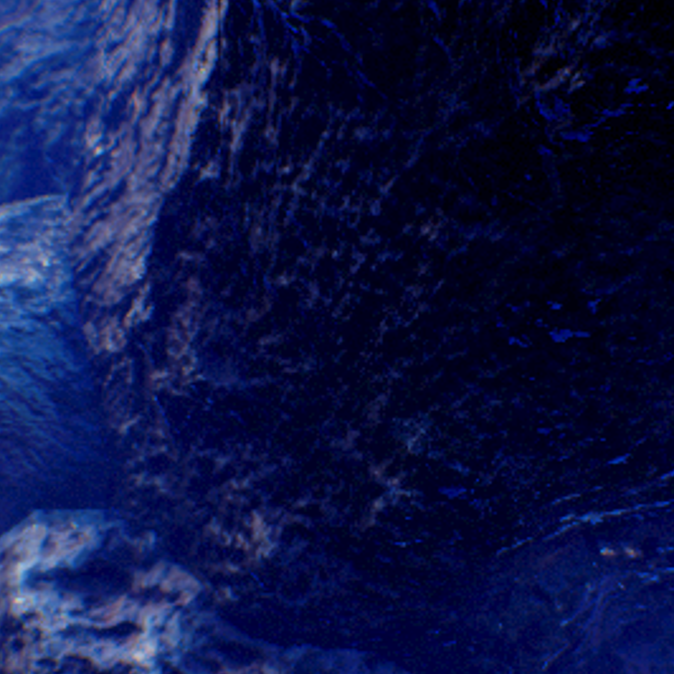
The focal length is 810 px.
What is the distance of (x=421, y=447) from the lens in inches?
114

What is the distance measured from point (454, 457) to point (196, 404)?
138 centimetres

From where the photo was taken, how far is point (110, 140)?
490cm

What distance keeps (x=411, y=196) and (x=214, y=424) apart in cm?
167

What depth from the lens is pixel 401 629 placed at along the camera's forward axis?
12.2 feet

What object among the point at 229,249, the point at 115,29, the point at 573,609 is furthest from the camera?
the point at 115,29

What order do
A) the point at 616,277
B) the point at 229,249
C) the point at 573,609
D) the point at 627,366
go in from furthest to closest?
the point at 573,609, the point at 229,249, the point at 627,366, the point at 616,277

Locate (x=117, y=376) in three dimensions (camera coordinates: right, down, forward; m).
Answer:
(-1.12, 0.22, 4.36)

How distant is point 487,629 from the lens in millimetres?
3744

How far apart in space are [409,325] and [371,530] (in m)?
1.06

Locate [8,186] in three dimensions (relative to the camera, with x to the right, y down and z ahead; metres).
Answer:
(-2.10, -0.96, 5.55)

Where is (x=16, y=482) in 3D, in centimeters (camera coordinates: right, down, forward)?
(-178, 84, 473)

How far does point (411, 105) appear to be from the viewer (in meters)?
2.35

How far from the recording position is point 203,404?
370 cm

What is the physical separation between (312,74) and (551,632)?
2.80 m

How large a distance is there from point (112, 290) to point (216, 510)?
141cm

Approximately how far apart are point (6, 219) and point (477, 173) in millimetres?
3733

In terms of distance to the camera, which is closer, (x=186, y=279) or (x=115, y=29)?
(x=186, y=279)

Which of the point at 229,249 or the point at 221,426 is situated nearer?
the point at 229,249

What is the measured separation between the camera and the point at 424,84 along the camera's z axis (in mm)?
2263

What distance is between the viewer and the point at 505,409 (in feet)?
8.60

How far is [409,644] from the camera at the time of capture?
379 centimetres
